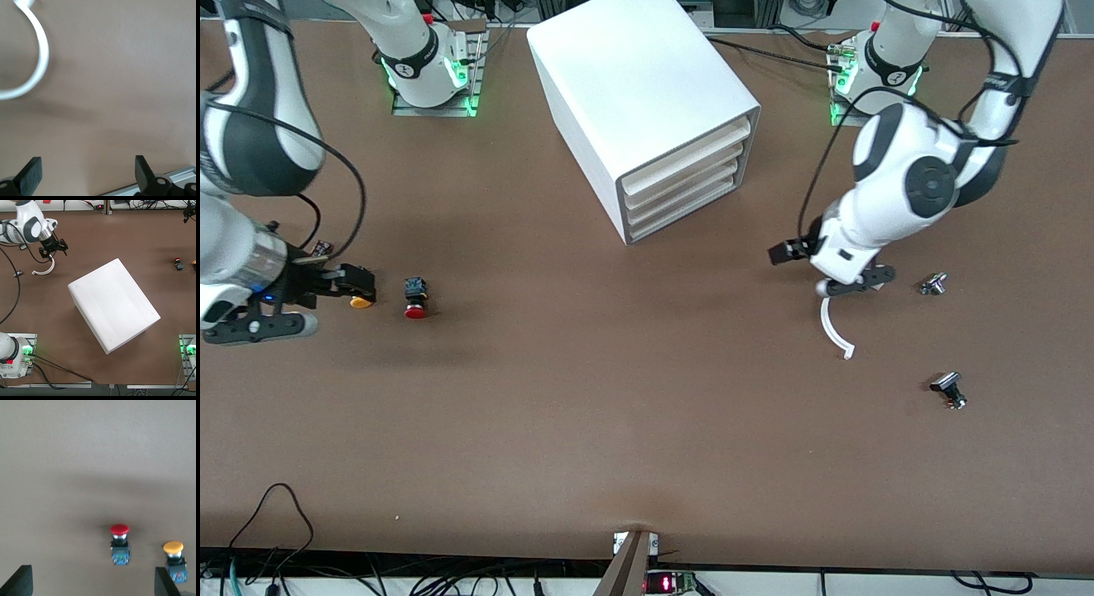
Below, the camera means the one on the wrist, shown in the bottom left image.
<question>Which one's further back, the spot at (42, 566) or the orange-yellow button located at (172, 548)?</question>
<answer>spot at (42, 566)</answer>
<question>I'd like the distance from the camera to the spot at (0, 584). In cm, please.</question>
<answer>50.5</answer>
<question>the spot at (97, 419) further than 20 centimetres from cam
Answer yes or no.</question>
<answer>yes</answer>
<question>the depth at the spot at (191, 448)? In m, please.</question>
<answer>0.387</answer>
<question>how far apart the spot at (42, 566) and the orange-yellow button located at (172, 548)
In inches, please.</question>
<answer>11.4</answer>
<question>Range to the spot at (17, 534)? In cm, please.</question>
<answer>47.3</answer>
